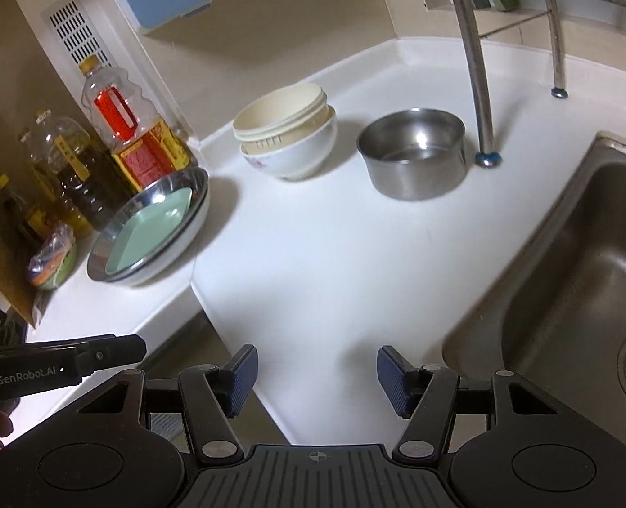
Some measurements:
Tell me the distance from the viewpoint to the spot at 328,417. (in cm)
20.7 cm

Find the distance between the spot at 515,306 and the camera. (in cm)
24.4 cm

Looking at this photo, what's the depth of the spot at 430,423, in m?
0.063 m

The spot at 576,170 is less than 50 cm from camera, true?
yes

